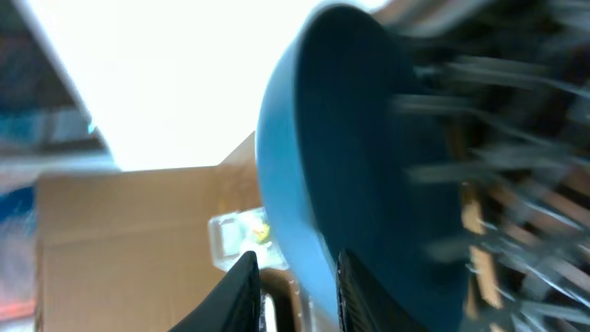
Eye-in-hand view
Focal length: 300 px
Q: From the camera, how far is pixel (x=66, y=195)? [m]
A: 0.987 m
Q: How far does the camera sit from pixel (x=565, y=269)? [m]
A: 0.198 m
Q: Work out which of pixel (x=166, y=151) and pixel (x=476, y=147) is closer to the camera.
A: pixel (x=476, y=147)
